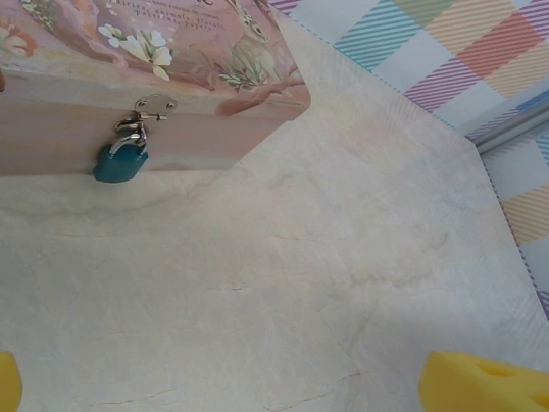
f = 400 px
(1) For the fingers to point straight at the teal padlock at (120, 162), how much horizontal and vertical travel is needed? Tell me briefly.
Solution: Jog 5.2 cm to the left and 0.6 cm up.
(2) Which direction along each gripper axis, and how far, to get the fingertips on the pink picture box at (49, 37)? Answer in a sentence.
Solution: You'd move 6.7 cm to the left, 6.9 cm up and 10.6 cm forward.
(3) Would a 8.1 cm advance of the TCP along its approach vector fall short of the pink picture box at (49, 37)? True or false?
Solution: True.
